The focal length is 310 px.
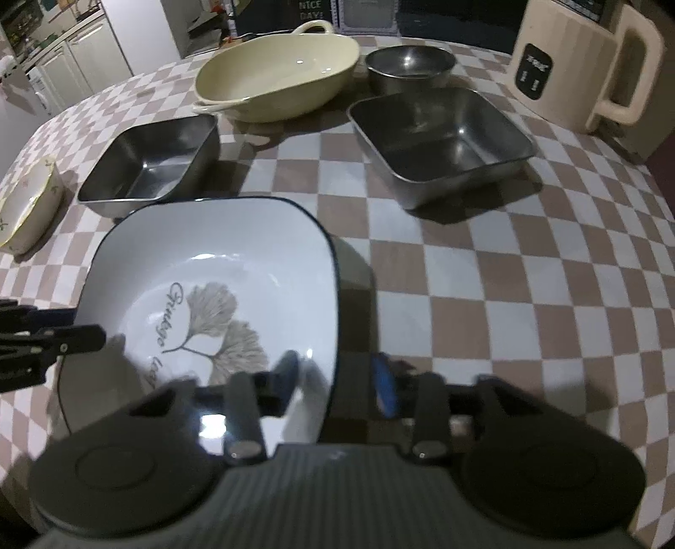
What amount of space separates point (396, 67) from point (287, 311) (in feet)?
1.02

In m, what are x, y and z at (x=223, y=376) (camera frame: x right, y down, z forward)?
(-0.071, 0.055, 0.179)

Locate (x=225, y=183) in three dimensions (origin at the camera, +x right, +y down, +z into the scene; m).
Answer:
(-0.100, -0.091, 0.254)

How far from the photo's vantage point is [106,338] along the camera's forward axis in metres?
0.18

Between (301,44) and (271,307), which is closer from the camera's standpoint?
(271,307)

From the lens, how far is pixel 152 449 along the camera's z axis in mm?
49

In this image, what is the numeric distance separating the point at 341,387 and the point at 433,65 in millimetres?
360

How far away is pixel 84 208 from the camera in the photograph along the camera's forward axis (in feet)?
0.86

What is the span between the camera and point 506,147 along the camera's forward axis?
224 millimetres

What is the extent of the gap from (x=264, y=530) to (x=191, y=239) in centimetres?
20.3

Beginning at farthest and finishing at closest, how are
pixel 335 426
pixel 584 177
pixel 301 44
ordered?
pixel 301 44 > pixel 584 177 > pixel 335 426

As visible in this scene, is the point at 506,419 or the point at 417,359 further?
the point at 417,359

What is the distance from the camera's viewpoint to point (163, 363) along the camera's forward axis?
7.17 inches

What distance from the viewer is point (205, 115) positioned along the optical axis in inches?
8.98

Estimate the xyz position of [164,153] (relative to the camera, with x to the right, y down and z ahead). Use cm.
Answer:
(-18.1, -13.9, 26.7)

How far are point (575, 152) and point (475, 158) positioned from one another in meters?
0.15

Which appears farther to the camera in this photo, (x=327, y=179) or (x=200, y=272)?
(x=327, y=179)

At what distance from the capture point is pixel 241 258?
19.4cm

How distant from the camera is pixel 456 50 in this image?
1.185 ft

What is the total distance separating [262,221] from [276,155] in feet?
0.39

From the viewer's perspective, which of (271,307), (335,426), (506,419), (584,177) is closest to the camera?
(506,419)

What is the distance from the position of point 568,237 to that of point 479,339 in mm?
134

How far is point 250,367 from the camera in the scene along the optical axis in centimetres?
17.8
